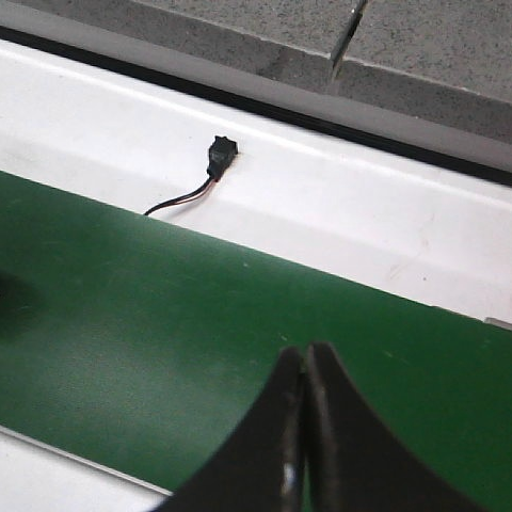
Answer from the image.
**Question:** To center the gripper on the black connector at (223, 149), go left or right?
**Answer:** left

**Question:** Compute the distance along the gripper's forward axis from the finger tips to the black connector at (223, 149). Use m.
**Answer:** 0.356

